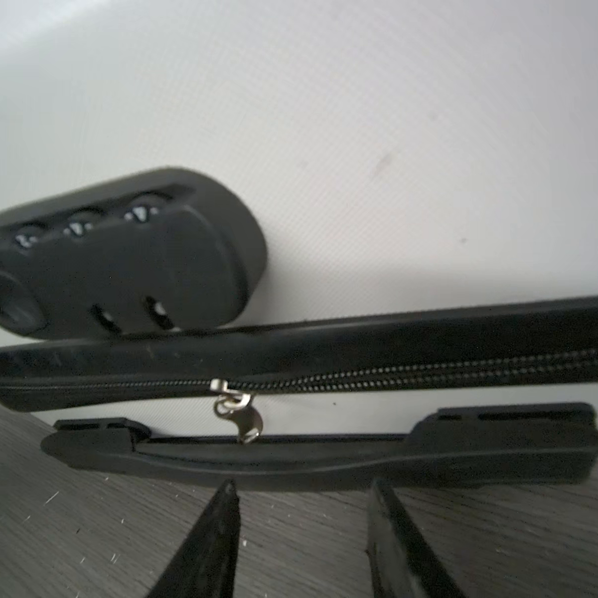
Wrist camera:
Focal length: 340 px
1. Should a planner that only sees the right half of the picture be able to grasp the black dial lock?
no
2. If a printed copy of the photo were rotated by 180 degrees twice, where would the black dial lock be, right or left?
left
